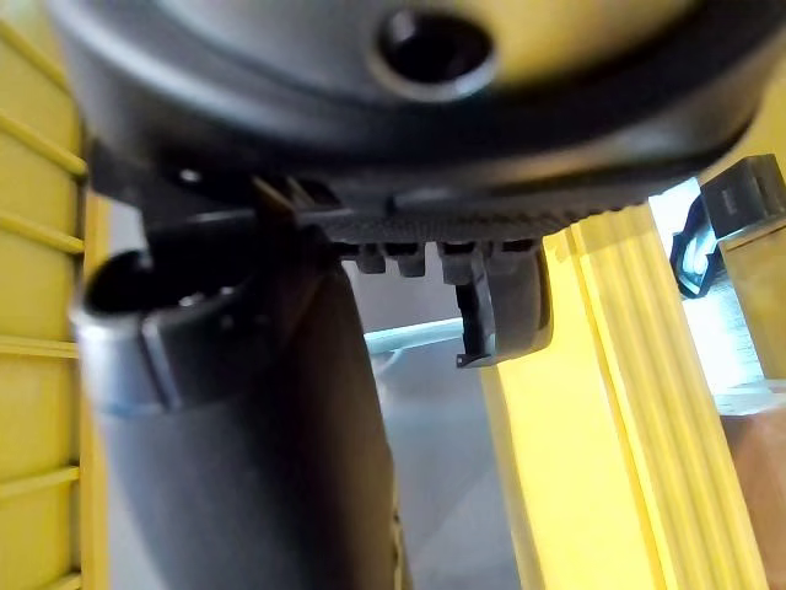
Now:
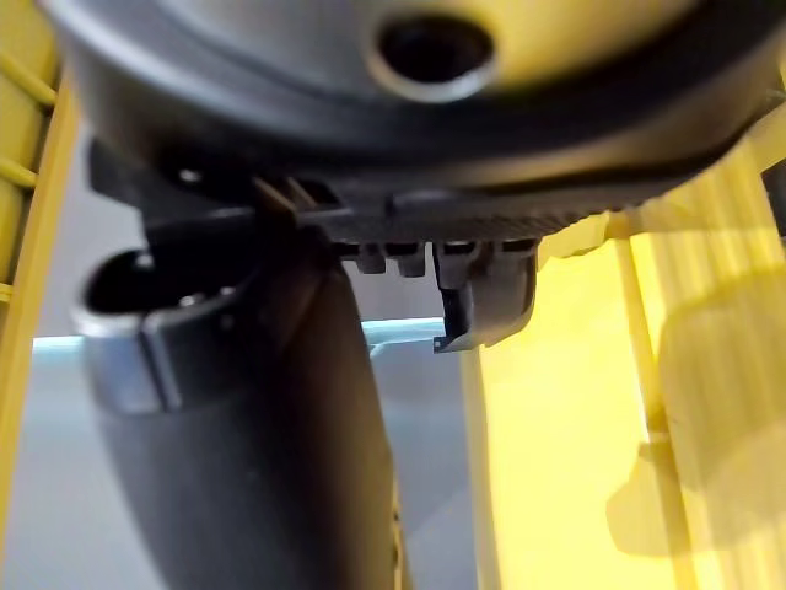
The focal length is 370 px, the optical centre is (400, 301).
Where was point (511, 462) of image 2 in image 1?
[524, 438]
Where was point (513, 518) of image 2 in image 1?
[528, 470]
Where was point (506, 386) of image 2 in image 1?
[517, 397]
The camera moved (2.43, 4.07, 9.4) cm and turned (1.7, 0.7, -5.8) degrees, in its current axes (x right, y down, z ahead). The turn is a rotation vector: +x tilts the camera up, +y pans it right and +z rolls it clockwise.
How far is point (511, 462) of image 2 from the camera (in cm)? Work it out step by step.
Match in image 1: (524, 438)
Lens distortion: small
Without the rotation = (524, 438) rotated by (-1.7, -0.7, 5.8) degrees = (505, 462)
Shift in x = 505 − 511 = -6 px, too small to triangulate
Depth by eye ≈ 12.0 cm
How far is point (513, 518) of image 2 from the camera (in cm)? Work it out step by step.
Match in image 1: (528, 470)
Lens distortion: small
Without the rotation = (528, 470) rotated by (-1.7, -0.7, 5.8) degrees = (506, 495)
Shift in y = 495 − 518 = -23 px
Pixels from centre = 495 − 301 = 194 px
Depth = (focal length × move down − pixels from centre × move ahead) ÷ shift = (370 × 4.07 − 194 × 9.4) ÷ (-23) = (1505.9 − 1823.6) ÷ (-23) = -317.7 ÷ (-23) = 13.8 cm
